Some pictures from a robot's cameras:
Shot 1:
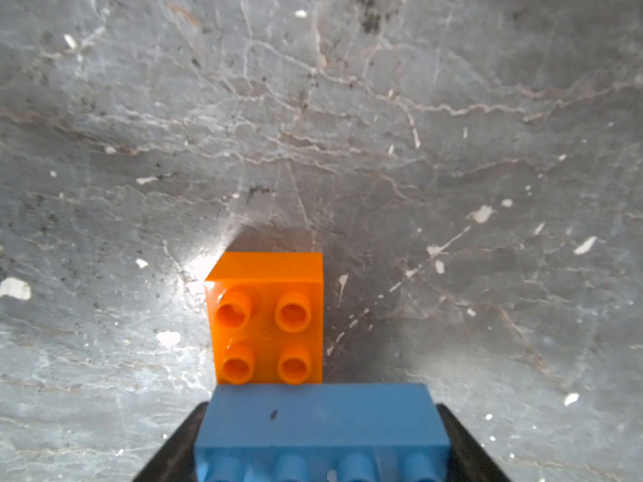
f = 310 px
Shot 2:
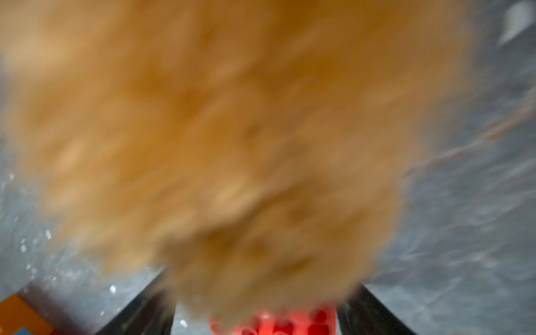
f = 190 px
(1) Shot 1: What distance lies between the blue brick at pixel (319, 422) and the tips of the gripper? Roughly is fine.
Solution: approx 2 cm
